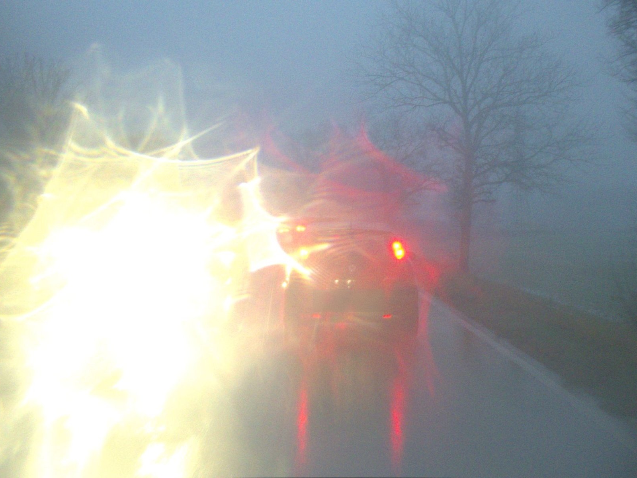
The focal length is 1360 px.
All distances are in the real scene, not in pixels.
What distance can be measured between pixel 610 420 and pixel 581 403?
103cm

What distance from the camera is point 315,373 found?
15866 mm

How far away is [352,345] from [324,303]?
585 millimetres

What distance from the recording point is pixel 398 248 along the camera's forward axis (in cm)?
1594

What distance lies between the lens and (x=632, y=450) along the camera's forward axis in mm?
9213

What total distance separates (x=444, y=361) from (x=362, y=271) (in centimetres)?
141

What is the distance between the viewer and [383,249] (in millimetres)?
15937

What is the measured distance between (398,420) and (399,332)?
1.02m

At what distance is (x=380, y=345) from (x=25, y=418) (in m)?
6.42

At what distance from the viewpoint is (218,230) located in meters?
60.2

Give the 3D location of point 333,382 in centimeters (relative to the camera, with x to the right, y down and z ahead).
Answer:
(17, 167, 1592)

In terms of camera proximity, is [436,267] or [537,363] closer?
[537,363]

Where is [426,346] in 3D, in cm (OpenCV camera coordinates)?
(126, 124, 1579)

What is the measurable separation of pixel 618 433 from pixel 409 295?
6.37 m

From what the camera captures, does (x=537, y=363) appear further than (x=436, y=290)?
No

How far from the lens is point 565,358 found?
14.7 m

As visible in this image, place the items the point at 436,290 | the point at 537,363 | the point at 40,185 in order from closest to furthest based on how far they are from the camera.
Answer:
the point at 537,363
the point at 436,290
the point at 40,185

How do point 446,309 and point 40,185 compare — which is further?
point 40,185

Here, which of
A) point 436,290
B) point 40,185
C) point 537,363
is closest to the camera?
point 537,363

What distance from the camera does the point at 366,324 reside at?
51.9ft

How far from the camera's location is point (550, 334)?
16444mm

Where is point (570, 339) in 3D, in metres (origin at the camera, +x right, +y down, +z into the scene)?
(3.00, 1.19, 16.20)

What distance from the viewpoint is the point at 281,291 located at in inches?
622
